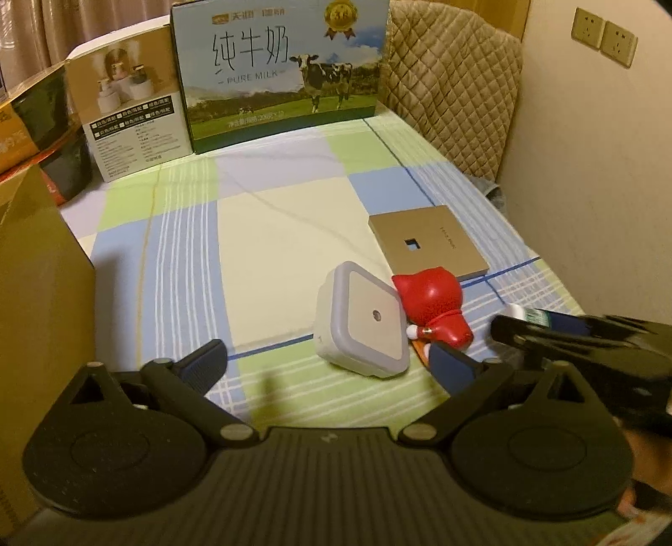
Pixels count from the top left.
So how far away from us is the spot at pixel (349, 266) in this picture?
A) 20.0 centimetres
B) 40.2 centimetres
A) 20.0 centimetres

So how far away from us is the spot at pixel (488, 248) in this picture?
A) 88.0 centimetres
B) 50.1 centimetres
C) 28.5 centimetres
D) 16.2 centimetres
C) 28.5 centimetres

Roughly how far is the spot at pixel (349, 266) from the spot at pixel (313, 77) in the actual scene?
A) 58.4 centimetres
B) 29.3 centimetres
B) 29.3 centimetres

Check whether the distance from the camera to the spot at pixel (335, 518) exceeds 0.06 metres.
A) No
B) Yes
A) No

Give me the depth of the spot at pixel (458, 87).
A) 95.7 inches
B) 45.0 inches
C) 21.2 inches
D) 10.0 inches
C) 21.2 inches

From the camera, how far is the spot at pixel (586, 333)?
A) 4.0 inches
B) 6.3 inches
B) 6.3 inches

